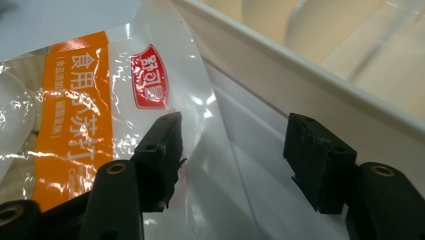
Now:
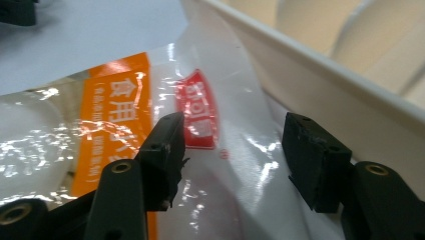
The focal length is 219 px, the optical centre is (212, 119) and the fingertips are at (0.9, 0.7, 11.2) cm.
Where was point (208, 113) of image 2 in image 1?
[160, 80]
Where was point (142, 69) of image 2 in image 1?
[101, 45]
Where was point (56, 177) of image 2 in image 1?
[21, 136]
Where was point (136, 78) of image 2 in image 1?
[96, 53]
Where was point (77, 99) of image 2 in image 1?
[39, 71]
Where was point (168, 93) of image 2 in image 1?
[125, 65]
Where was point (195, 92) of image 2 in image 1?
[149, 64]
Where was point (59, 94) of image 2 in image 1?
[21, 67]
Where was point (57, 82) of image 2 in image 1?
[19, 57]
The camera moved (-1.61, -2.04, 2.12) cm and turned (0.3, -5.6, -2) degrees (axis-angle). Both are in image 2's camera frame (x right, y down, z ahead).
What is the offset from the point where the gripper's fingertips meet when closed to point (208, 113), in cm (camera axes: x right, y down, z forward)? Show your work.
Same point in image 1: (160, 80)
Lens distortion: small
Corrected for the turn = (160, 80) rotated by (-0.3, 5.6, 2) degrees = (184, 80)
Disparity in y = 80 - 113 = -33 px
Pixels from centre = 80 - 119 = -39 px
Depth = (focal length * move down - pixels from centre * move ahead) / disparity = (219 * (-2.04) - (-39) * 2.12) / (-33) = (-446.76 - (-82.68)) / (-33) = -364.08 / (-33) = 11.0 cm
Right of the camera = (x - centre x) * depth / focal length = (208 - 212) * 11.0 / 219 = -0.2 cm
Down from the camera = (y - centre y) * depth / focal length = (113 - 119) * 11.0 / 219 = -0.3 cm
From the fingertips = (right, down, depth) - fingertips = (-0.2, -0.3, 11.0) - (0.9, 0.7, 11.2) = (-1.1, -1.0, -0.2) cm
Is that point where the fingertips would close? yes
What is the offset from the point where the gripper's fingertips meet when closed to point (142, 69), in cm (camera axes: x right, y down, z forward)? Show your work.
Same point in image 1: (101, 45)
Lens distortion: small
Corrected for the turn = (101, 45) rotated by (-0.3, 5.6, 2) degrees = (129, 46)
Disparity in y = 46 - 69 = -23 px
Pixels from centre = 46 - 119 = -73 px
Depth = (focal length * move down - pixels from centre * move ahead) / disparity = (219 * (-2.04) - (-73) * 2.12) / (-23) = (-446.76 - (-154.76)) / (-23) = -292 / (-23) = 12.7 cm
Right of the camera = (x - centre x) * depth / focal length = (142 - 212) * 12.7 / 219 = -4.1 cm
Down from the camera = (y - centre y) * depth / focal length = (69 - 119) * 12.7 / 219 = -2.9 cm
From the fingertips = (right, down, depth) - fingertips = (-4.1, -2.9, 12.7) - (0.9, 0.7, 11.2) = (-5.0, -3.6, 1.5) cm
Is that point where the fingertips would close? no
